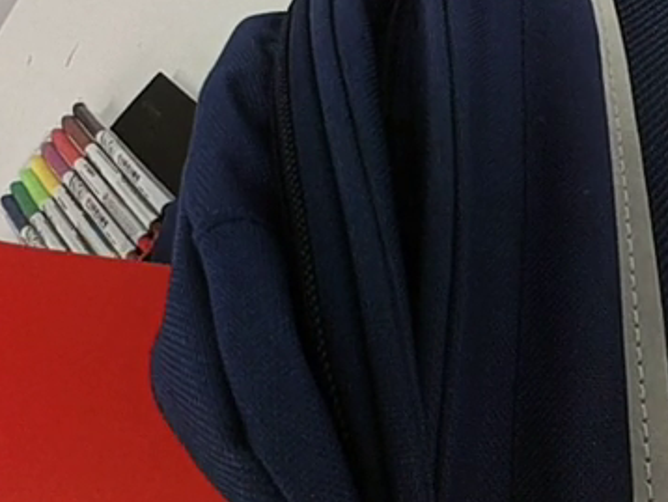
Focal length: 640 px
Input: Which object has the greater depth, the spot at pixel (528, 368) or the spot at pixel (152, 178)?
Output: Looks like the spot at pixel (152, 178).
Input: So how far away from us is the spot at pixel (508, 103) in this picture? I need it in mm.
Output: Approximately 139 millimetres.
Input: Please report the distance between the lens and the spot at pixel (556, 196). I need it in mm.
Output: I'd estimate 140 millimetres.
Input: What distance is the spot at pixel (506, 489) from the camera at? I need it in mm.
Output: 120 millimetres.
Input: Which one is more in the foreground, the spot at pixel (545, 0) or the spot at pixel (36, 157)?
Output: The spot at pixel (545, 0) is in front.
